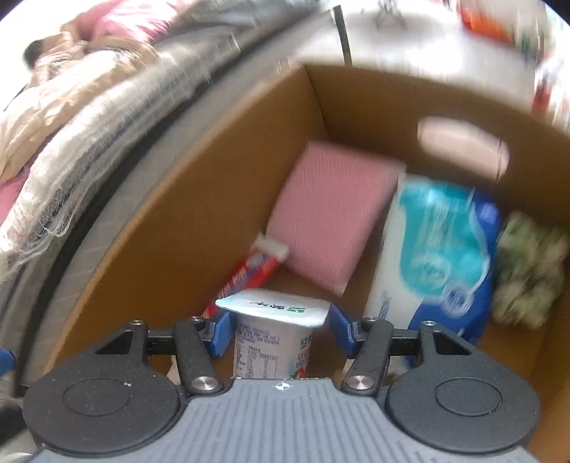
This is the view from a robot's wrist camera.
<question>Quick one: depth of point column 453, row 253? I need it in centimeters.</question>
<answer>~14.4 cm</answer>
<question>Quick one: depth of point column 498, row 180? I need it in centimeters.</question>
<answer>~15.1 cm</answer>
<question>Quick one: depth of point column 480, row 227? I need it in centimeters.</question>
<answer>~14.5 cm</answer>
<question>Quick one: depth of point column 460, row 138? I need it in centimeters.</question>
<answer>~15.5 cm</answer>
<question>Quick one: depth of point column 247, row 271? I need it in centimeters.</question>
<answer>~20.8 cm</answer>
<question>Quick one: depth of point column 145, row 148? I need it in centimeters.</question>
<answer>~49.1 cm</answer>
